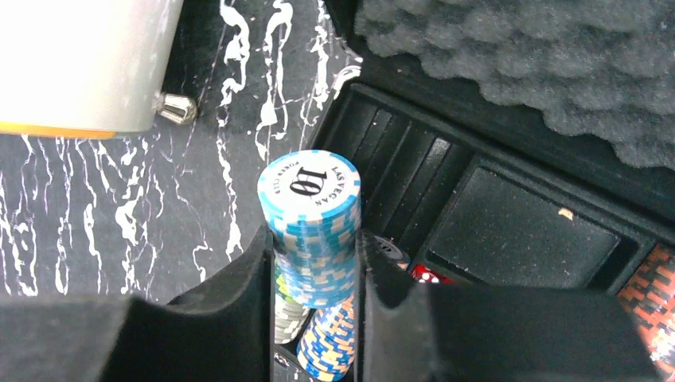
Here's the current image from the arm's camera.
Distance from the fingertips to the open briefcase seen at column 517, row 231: 141 millimetres.
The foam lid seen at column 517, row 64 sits 115 millimetres from the gripper's fingertips.
